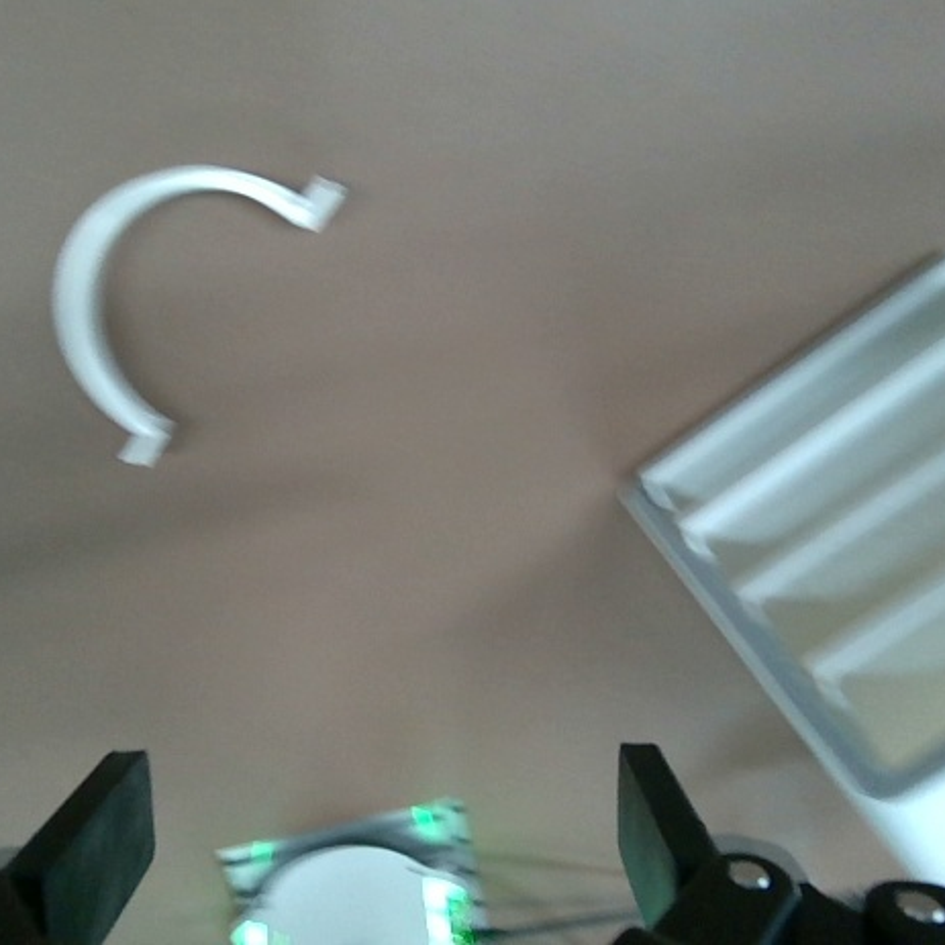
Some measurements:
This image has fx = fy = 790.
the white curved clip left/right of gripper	Left.
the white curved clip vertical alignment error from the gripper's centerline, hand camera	Up by 0.133 meters.
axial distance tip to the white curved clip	0.277 meters.
